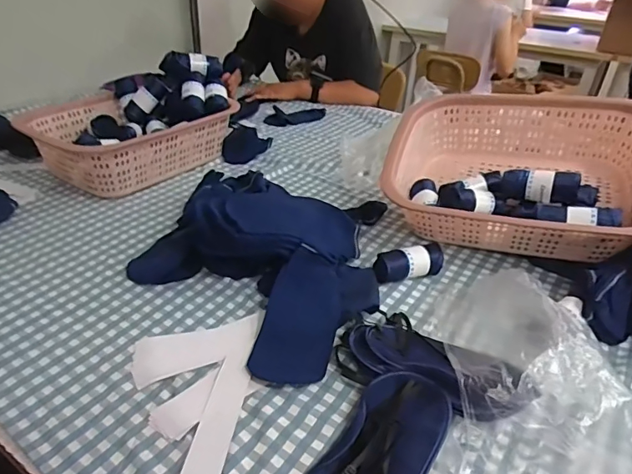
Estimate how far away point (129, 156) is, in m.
0.86
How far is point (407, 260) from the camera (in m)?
0.62
